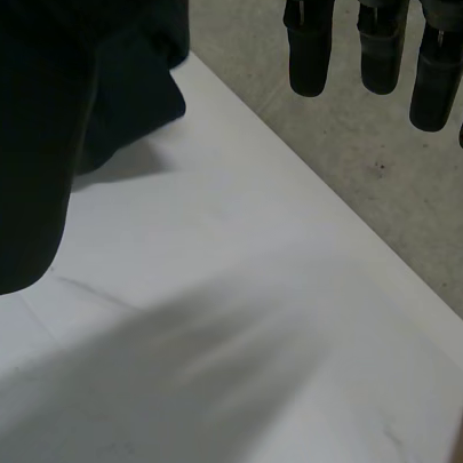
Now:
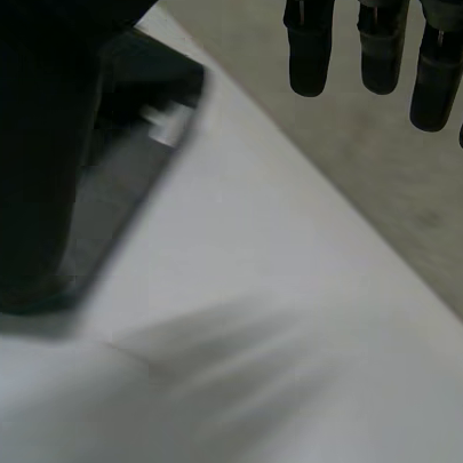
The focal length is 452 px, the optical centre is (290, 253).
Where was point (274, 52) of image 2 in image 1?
[218, 1]
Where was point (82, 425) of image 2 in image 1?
[46, 352]
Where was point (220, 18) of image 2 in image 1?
out of view
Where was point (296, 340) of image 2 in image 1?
[254, 278]
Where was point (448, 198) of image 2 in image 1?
[396, 148]
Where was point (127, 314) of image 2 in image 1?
[83, 251]
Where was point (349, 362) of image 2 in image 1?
[306, 299]
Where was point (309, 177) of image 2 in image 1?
[259, 131]
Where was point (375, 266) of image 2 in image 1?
[328, 215]
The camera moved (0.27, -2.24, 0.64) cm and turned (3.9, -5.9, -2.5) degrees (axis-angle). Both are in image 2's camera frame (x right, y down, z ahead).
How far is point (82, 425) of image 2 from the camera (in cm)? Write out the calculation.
Match in image 1: (46, 352)
Lens distortion: small
With the camera's turn undone = (46, 352) rotated by (-3.9, 5.9, 2.5) degrees = (95, 370)
Disparity in y = 370 - 425 = -55 px
Pixels from centre = 370 - 253 = 117 px
Depth = (focal length × move down - pixels from centre × move ahead) / disparity = (452 × (-2.24) - 117 × 0.64) / (-55) = (-1012.48 - 74.88) / (-55) = -1087.36 / (-55) = 19.8 cm
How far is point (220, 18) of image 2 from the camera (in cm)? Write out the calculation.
Match in image 1: out of view, so can't triangulate
Depth by eye ≈ 80.4 cm
